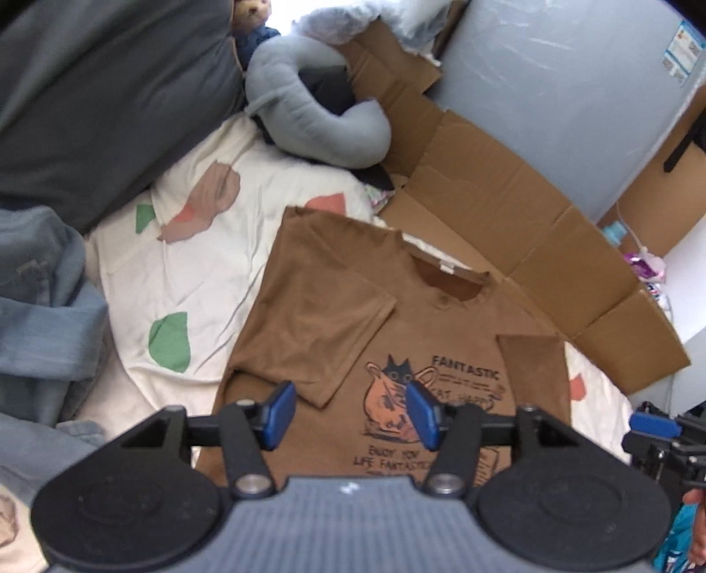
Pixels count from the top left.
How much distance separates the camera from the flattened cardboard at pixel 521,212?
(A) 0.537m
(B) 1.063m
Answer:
(A)
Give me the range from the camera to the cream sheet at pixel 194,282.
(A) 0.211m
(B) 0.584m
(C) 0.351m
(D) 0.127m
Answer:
(C)
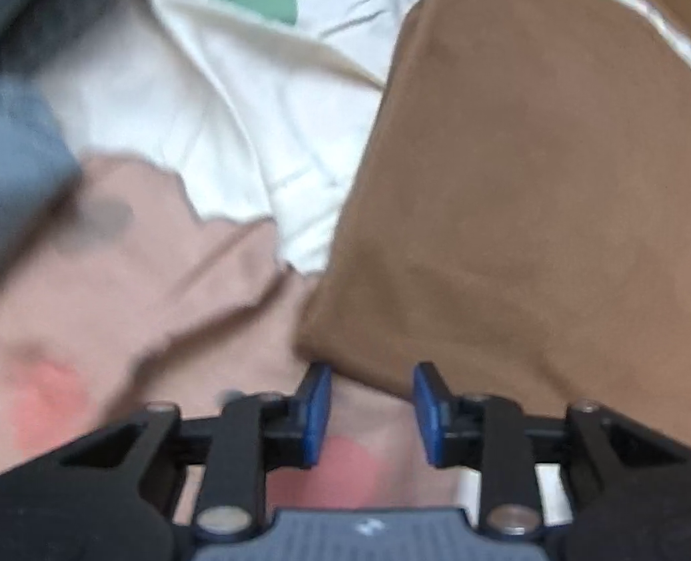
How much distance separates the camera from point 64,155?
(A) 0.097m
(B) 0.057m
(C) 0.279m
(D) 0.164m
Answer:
(D)
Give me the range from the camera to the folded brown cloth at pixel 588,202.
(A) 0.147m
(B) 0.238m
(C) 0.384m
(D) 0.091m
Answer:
(B)
